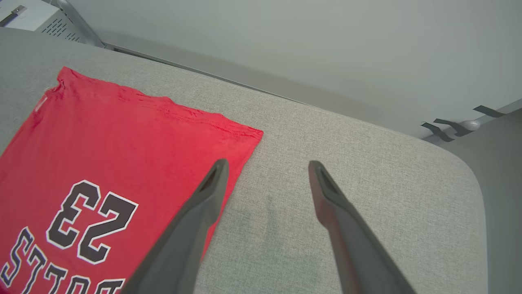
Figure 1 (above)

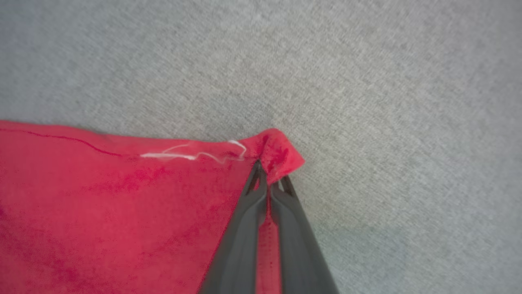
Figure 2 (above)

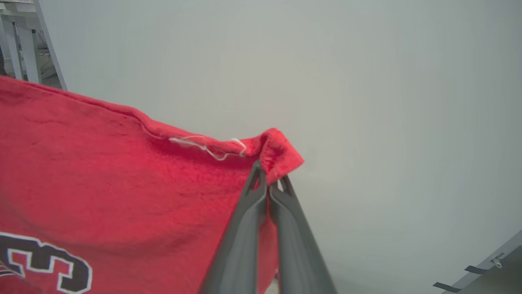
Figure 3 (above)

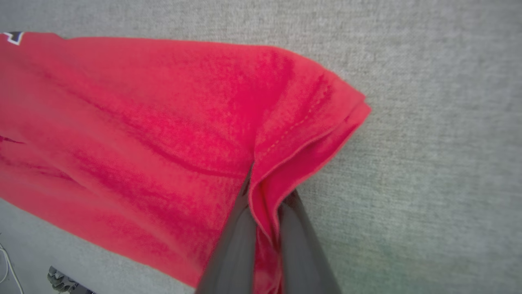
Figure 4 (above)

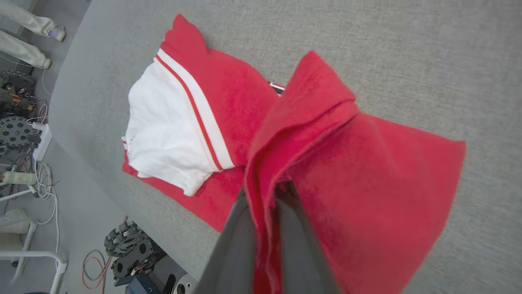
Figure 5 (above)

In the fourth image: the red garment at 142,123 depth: 117 mm
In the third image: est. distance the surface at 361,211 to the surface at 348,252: 159 mm
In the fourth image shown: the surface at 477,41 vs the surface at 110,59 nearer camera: the surface at 477,41
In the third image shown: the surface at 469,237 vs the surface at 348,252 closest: the surface at 469,237
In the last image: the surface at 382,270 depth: 126 mm
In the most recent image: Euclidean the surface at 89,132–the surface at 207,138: 301 mm
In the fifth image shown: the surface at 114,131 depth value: 298 mm
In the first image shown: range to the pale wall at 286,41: 439 mm
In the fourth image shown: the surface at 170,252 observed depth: 122 mm
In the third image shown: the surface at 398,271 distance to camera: 505 mm
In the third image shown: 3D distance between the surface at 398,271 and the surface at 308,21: 628 mm
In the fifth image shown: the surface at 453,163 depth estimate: 120 mm
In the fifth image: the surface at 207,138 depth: 177 mm
